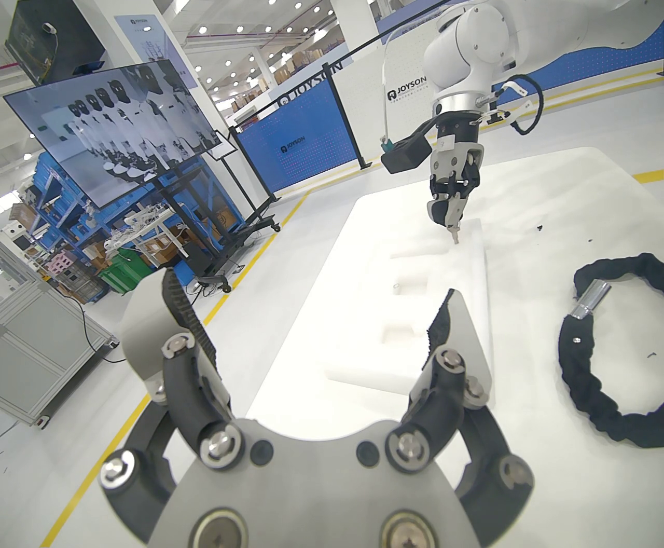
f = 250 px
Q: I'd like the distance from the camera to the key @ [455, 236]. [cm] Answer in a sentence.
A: The distance from the camera to the key @ [455, 236] is 40.7 cm.
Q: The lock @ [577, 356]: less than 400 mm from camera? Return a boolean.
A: True
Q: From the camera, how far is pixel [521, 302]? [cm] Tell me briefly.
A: Pixel [521, 302] appears at a camera distance of 32.3 cm.
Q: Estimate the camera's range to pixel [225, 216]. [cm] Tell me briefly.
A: Along the camera's viewing axis, pixel [225, 216] is 311.4 cm out.
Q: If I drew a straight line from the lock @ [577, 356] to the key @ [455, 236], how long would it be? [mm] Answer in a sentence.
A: The lock @ [577, 356] and the key @ [455, 236] sit about 231 mm from each other.
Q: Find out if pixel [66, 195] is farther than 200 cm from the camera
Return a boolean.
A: True
